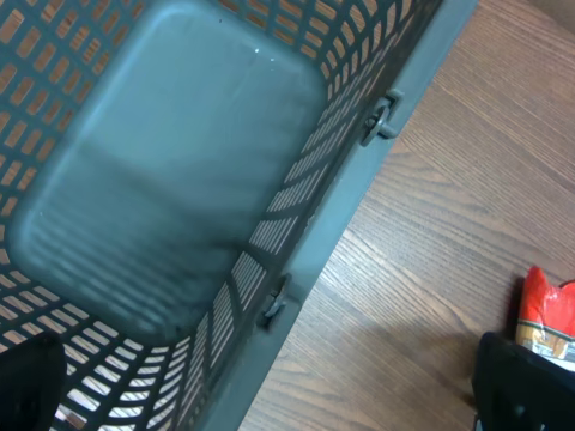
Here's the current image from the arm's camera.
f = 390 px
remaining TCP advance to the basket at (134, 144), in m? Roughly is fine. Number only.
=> 0.36
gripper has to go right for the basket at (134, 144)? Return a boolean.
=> false
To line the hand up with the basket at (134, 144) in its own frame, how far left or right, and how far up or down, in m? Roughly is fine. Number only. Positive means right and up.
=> -0.15, -0.05
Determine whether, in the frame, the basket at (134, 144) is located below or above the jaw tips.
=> above
